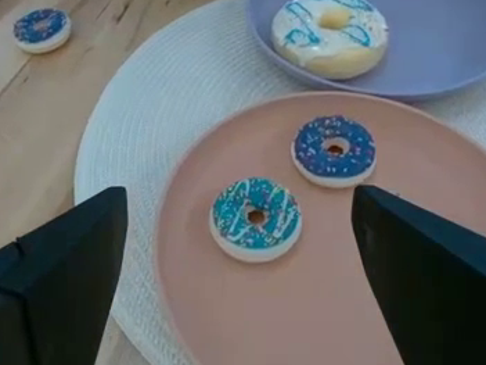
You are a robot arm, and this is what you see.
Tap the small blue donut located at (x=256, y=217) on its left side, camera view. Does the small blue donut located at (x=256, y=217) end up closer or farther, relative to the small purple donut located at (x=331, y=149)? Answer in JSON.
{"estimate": "closer"}
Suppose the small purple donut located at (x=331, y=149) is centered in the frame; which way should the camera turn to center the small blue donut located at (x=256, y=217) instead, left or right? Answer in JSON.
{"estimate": "left"}
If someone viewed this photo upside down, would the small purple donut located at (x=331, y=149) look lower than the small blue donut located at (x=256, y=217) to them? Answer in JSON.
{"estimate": "yes"}
